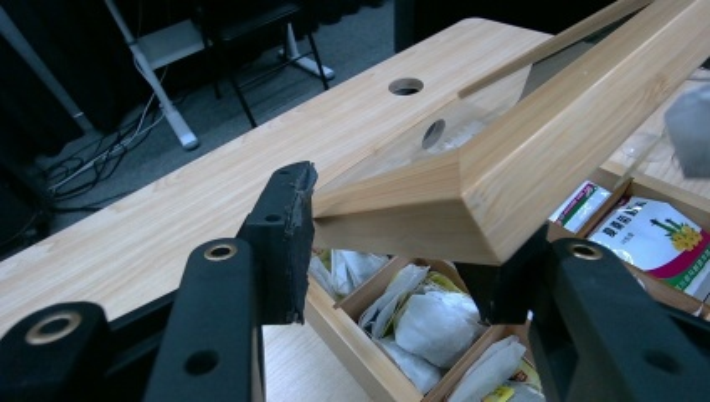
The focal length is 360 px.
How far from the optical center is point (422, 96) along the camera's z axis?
496 mm

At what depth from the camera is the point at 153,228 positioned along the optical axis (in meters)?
0.386

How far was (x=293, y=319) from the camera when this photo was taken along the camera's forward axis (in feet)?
0.277

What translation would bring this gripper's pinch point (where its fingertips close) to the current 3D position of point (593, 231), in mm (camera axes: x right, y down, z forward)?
(143, 18, 120)

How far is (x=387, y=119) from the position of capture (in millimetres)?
467

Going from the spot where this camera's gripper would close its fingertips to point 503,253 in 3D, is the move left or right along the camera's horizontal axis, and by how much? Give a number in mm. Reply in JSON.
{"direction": "right", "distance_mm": 19}

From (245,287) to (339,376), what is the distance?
221 millimetres

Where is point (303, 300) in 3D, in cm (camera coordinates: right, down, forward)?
(-1.3, 2.5, 9.0)

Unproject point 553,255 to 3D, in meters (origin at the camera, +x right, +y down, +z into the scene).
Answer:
(0.041, 0.011, 0.075)

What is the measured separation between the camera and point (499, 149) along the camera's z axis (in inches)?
2.89

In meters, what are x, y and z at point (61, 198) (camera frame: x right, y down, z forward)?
(-1.253, -0.012, 1.534)

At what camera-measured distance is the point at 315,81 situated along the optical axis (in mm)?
1970

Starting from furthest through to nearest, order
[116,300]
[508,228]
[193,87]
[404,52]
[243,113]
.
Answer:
[193,87]
[243,113]
[404,52]
[116,300]
[508,228]

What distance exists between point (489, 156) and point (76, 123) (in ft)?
7.673

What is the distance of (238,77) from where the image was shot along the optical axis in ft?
6.934

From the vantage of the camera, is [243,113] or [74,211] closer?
[74,211]

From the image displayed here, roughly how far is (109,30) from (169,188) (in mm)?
1760

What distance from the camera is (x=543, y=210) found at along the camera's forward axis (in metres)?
0.075

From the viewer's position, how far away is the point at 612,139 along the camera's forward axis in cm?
8.3

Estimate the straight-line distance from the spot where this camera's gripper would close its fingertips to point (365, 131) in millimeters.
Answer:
356

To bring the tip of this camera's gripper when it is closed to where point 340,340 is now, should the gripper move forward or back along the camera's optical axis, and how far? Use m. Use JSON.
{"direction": "forward", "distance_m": 0.094}

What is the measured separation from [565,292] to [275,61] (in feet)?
7.743

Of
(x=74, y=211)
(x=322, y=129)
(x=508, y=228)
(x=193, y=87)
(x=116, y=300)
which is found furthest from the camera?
(x=193, y=87)

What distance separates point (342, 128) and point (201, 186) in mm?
186

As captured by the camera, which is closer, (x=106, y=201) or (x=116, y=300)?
(x=116, y=300)

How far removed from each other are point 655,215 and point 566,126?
0.220 m

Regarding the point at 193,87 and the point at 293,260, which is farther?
the point at 193,87
